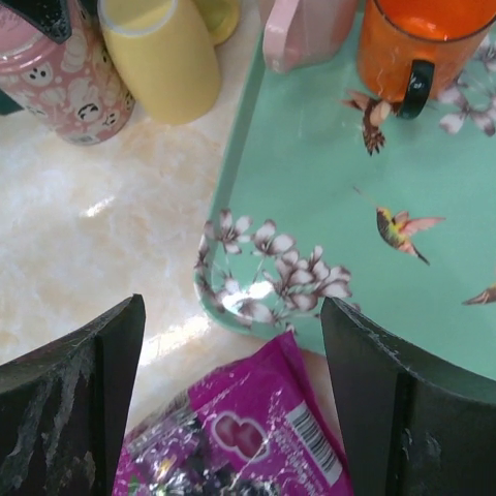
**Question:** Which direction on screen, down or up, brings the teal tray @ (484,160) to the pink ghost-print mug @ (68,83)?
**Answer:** up

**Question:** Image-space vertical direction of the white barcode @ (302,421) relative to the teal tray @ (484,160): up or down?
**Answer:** down

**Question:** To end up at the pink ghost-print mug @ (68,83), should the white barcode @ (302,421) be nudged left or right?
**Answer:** left

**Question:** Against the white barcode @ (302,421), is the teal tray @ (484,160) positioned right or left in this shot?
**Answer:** right

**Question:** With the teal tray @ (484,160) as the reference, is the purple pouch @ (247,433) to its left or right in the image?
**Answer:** left

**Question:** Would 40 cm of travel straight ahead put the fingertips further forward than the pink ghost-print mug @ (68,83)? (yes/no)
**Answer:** Yes

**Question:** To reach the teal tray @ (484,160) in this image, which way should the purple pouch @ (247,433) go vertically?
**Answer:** up

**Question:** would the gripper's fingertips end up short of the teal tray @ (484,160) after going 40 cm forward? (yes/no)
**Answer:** No

